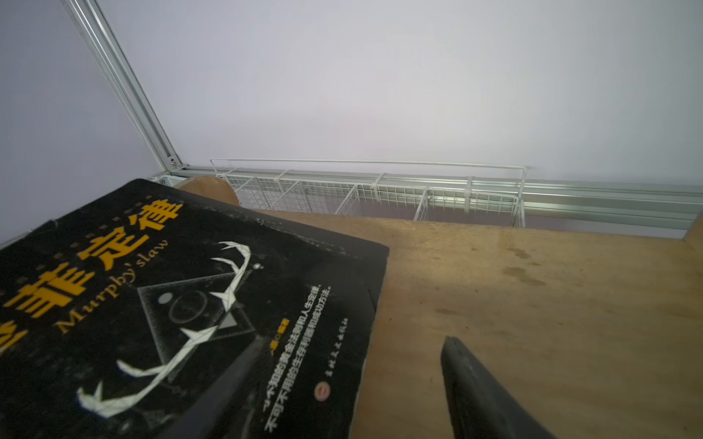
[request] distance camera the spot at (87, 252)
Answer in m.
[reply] 0.14
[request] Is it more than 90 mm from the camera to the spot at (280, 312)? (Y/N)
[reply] Y
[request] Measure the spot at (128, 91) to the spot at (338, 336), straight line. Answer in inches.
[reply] 28
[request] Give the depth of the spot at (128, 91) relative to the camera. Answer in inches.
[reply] 21
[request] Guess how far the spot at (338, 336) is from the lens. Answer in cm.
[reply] 12
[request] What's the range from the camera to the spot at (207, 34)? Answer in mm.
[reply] 394
